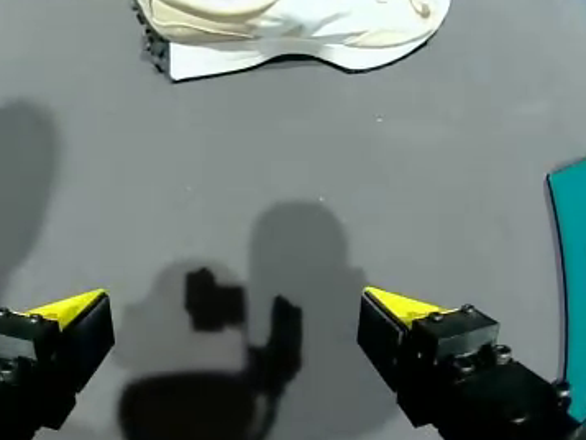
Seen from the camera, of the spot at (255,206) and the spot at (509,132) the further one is the spot at (509,132).
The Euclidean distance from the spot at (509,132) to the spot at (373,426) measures 30.2 cm.
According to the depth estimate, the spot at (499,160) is 29.8 cm from the camera.
